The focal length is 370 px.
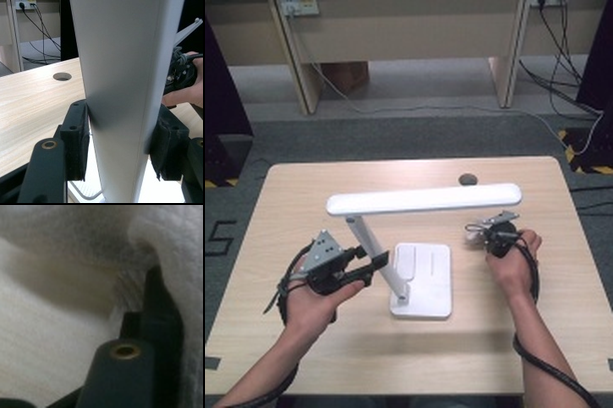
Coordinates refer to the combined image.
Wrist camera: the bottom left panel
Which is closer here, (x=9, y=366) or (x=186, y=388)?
(x=186, y=388)

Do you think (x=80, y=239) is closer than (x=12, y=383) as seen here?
Yes

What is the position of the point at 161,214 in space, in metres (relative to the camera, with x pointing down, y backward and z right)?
(-0.020, -0.076, 0.013)

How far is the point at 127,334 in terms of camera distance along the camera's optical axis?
0.276ft

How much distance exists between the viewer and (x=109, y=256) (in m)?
0.096

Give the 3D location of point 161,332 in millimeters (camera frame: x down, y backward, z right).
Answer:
(5, -75, 12)

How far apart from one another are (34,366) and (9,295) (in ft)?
0.079

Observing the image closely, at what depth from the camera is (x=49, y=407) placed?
6.8 centimetres

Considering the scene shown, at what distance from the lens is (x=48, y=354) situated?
119 millimetres

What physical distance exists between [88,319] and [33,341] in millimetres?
18

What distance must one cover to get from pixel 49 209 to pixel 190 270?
38 millimetres

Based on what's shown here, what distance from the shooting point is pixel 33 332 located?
12.1cm

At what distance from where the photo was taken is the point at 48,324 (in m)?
0.122

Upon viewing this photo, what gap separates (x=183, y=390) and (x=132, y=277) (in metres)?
0.036

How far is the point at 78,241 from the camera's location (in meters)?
0.093

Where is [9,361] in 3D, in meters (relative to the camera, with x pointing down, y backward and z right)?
(0.016, -0.118, -0.027)

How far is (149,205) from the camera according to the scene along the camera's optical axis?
0.258 ft

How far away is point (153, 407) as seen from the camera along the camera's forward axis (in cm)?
5.7

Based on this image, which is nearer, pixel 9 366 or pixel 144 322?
pixel 144 322

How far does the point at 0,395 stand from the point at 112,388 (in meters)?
0.063
